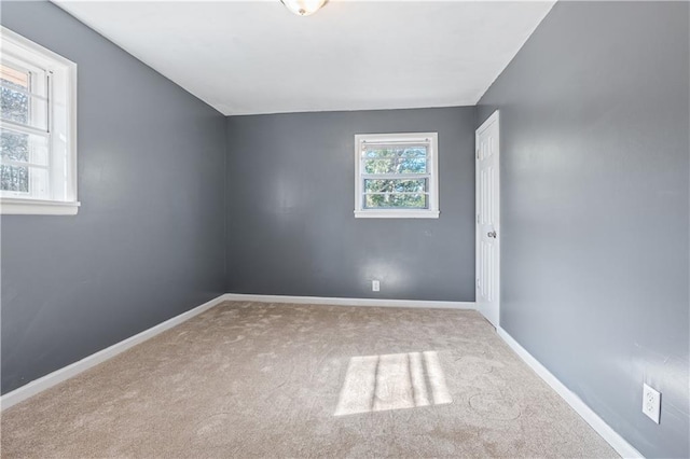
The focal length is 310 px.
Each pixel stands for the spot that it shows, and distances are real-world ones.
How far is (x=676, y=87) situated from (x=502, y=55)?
1.69 m

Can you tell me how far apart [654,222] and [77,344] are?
3.25 m

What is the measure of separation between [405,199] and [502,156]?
4.37 feet

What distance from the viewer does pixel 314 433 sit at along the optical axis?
1.53 meters

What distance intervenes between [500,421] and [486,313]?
182 centimetres

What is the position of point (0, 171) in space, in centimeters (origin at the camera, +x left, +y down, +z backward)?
(197, -33, -179)

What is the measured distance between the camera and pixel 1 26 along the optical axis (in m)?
1.68

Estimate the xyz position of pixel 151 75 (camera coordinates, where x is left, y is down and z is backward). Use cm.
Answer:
(172, -137, -279)

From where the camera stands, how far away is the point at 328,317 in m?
3.40

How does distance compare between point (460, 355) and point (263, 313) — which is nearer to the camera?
point (460, 355)

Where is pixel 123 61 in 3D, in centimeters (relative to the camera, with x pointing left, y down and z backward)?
(175, -132, -248)

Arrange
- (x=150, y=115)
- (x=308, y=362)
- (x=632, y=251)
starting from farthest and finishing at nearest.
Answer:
1. (x=150, y=115)
2. (x=308, y=362)
3. (x=632, y=251)

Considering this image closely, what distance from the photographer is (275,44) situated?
7.88 ft

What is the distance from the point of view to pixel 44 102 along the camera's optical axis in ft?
6.60

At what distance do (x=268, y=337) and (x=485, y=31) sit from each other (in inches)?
117

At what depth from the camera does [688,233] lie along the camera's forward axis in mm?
1084

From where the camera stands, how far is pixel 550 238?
2.02m

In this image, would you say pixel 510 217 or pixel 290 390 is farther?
pixel 510 217

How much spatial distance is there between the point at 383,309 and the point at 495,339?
1.29m

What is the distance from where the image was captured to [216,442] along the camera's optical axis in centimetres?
147

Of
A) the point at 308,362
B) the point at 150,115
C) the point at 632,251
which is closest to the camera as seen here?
the point at 632,251

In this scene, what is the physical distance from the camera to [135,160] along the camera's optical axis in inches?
103
